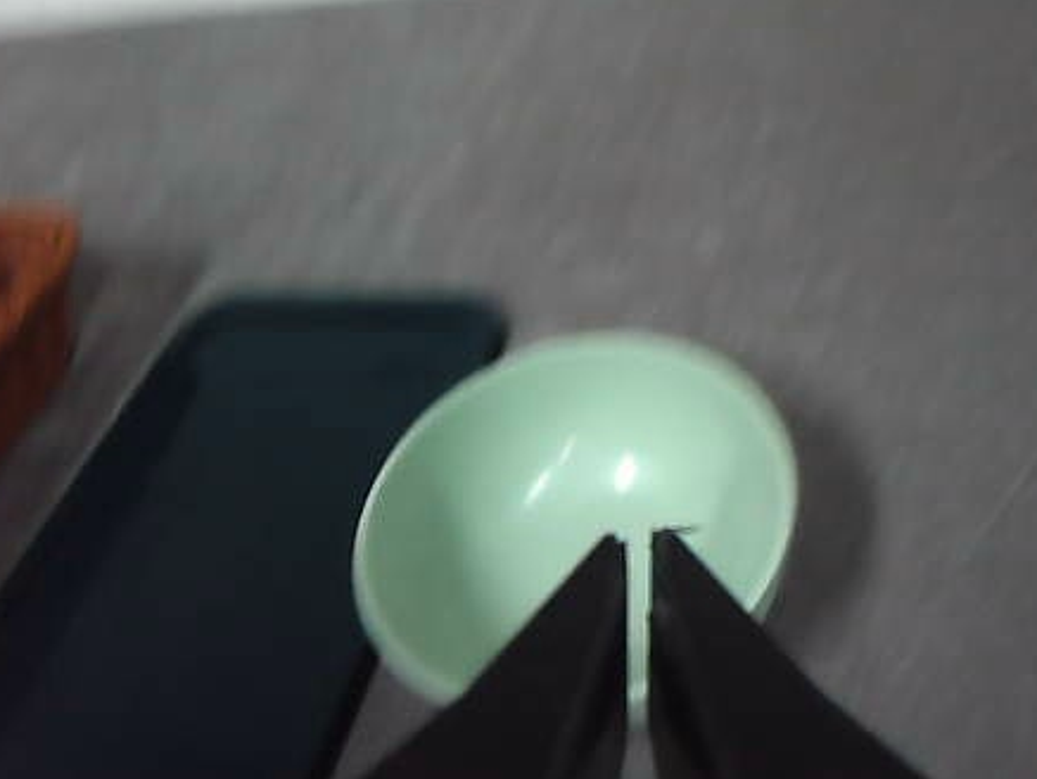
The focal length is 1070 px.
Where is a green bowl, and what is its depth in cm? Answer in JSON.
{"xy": [596, 433], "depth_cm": 39.0}
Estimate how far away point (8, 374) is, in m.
0.460
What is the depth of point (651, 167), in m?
0.531
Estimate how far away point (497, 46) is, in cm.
65.5
